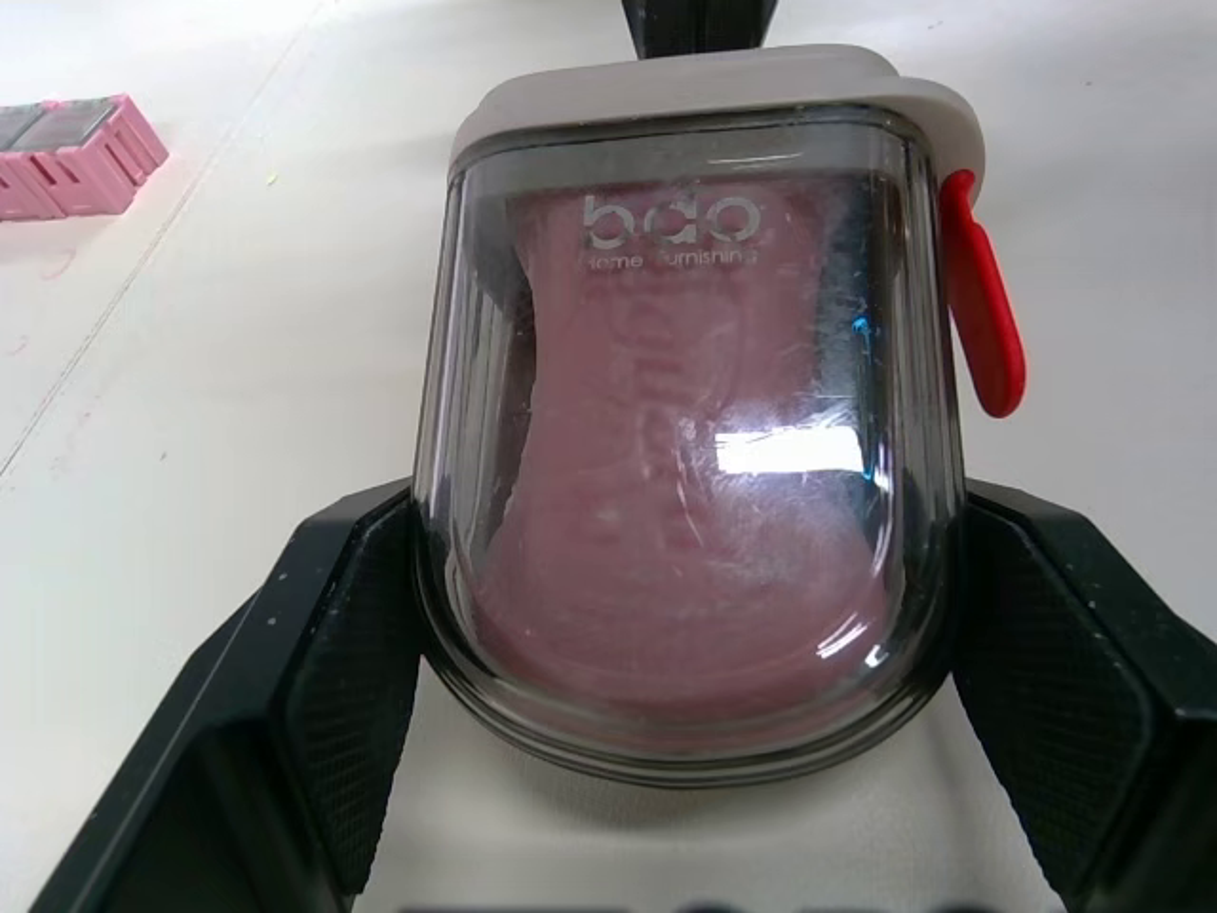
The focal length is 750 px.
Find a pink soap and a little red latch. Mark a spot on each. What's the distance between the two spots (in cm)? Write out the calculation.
Pink soap: at (668, 493), depth ≈ 8.1 cm
Little red latch: at (982, 305), depth ≈ 9.6 cm
Offset across the image ≈ 4.8 cm
Depth offset = 9.6 - 8.1 = 1.5 cm
Straight-line distance = √(offset across the image² + depth offset²) = √(4.8² + 1.5²) = 5.0 cm
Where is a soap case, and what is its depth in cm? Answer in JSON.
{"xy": [687, 419], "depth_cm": 8.4}
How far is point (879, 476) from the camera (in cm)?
8.0
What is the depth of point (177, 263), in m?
0.198
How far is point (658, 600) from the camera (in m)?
0.078
